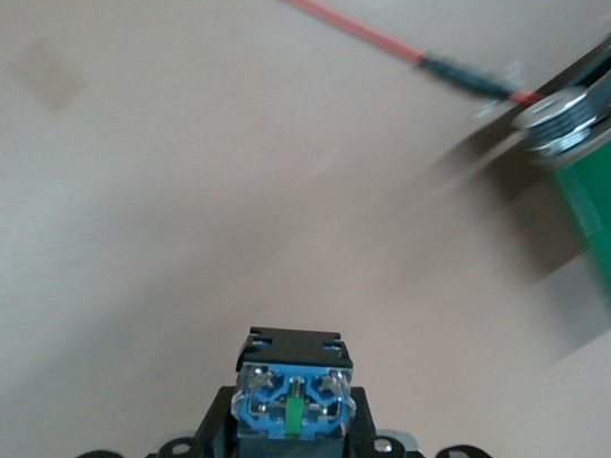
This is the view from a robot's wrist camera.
### In this image, is pixel 578,47 over 5 inches away from the camera? Answer yes or no.
Yes

### I'm checking: the button at pixel 294,393 further than 11 inches from the camera? Answer yes or no.
No

### Depth to pixel 552,225, please. A rough figure will do.
Around 11 inches

### So how far away from us is pixel 339,127 in this picture? A rough figure will do.
Around 10 inches

### Estimate the true distance between the button at pixel 294,393 and pixel 546,323. A rough figure will do.
Around 10 inches

